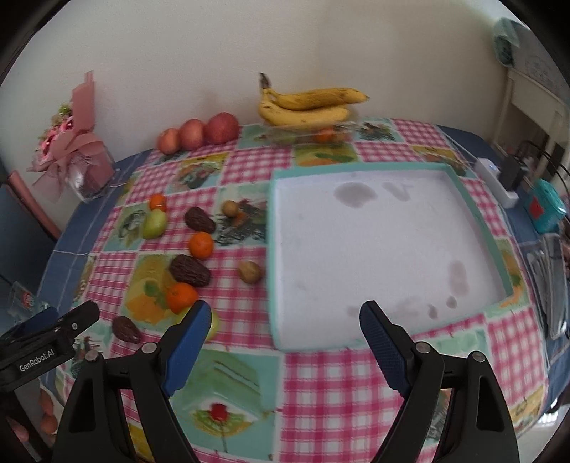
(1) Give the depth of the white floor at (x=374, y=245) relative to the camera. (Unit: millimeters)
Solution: approx. 243 mm
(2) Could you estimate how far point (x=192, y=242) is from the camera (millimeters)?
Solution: approx. 251 mm
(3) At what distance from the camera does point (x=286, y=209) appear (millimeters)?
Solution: approx. 291 mm
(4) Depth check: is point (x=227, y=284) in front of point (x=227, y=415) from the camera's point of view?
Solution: no
